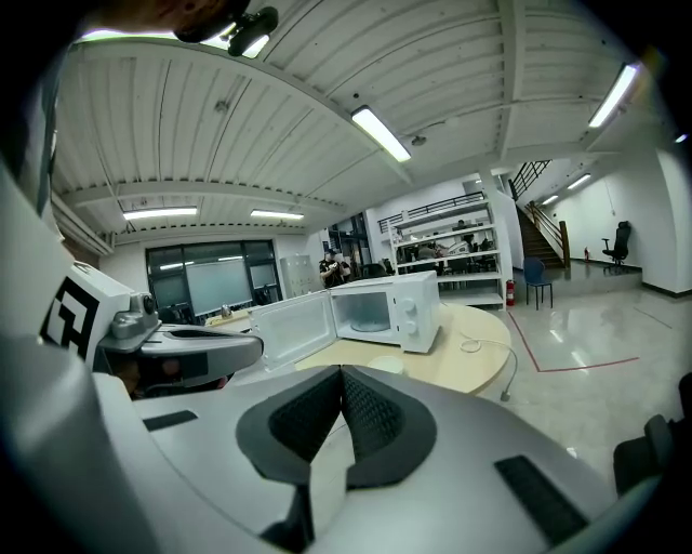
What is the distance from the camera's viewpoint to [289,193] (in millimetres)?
3027

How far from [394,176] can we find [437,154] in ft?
3.262

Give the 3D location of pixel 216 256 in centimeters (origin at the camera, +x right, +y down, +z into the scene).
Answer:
(-337.6, -75.4, 374.1)

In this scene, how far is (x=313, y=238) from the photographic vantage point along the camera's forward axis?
5.283 metres

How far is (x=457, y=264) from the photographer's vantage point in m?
2.980

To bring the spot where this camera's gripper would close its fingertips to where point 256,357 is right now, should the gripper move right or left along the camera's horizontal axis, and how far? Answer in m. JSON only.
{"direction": "left", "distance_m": 0.073}

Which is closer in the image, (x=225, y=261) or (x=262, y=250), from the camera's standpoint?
(x=225, y=261)

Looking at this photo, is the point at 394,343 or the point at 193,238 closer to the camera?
the point at 394,343

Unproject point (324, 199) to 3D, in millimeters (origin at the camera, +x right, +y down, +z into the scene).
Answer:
(-427, -2054, 3670)

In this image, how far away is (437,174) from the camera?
2.742m

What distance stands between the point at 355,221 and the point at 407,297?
20.168 feet

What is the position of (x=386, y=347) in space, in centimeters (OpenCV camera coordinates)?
(17.3, 24.8, 61.2)

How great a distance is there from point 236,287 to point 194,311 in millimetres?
1282

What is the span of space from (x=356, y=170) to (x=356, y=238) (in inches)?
136.79

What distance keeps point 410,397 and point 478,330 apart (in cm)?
71.5

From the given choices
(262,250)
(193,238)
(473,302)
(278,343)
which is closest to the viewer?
(278,343)

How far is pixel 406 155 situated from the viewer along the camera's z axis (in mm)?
1843

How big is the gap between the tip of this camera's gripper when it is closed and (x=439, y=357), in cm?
51.4

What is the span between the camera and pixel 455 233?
2476 millimetres

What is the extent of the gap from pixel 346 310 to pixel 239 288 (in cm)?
439.7

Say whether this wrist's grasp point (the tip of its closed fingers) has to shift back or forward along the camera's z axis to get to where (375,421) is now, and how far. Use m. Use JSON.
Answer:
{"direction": "back", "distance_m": 0.037}

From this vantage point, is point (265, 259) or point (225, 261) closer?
point (225, 261)

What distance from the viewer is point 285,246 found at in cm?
474.9

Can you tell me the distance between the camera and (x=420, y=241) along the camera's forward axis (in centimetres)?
304.5

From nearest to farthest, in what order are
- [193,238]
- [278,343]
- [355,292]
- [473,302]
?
[278,343] → [355,292] → [473,302] → [193,238]

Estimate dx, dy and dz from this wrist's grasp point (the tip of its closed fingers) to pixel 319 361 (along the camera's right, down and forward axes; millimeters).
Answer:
(-84, 250, 503)

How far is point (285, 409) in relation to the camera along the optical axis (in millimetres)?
58
